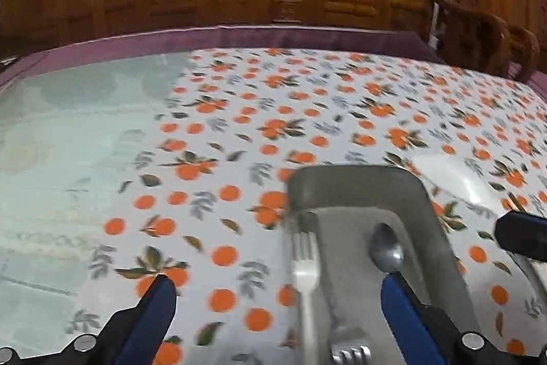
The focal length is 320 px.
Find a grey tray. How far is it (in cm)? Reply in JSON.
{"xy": [338, 202], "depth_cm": 29.8}
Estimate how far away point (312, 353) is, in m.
0.205
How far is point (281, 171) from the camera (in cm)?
34.3
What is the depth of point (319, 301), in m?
0.236
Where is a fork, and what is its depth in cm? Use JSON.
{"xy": [350, 349], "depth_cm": 20.7}
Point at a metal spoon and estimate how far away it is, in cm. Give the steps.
Location: (384, 247)
Edge pixels: (369, 256), (399, 241)
Size in the image = √((399 - 369)² + (256 - 241)²) = 34 px
Real size ≈ 2.8 cm
Depth = focal length × real size / size in the image = 320 × 2.8 / 34 = 26.4 cm
